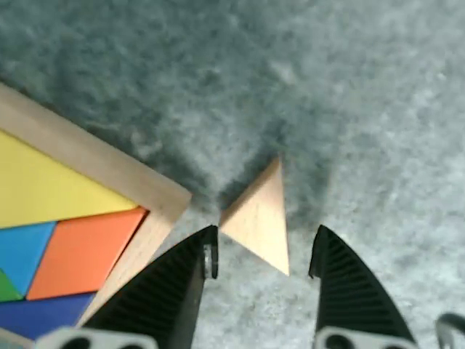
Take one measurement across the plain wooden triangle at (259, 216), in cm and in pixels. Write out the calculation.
True span ≈ 2.4 cm
Edge pixels: (221, 220), (285, 215)
Span in the image = √((285 − 221)² + (220 − 215)²) = 64 px
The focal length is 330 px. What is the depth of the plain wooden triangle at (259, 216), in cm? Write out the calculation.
Depth = focal length × true span / span in the image = 330 × 2.4 / 64 = 12.4 cm
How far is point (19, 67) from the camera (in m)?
0.103
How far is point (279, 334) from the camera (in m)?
0.158
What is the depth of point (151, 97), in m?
0.106
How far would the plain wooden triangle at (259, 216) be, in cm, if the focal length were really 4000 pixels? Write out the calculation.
Depth = focal length × true span / span in the image = 4000 × 2.4 / 64 = 150.0 cm
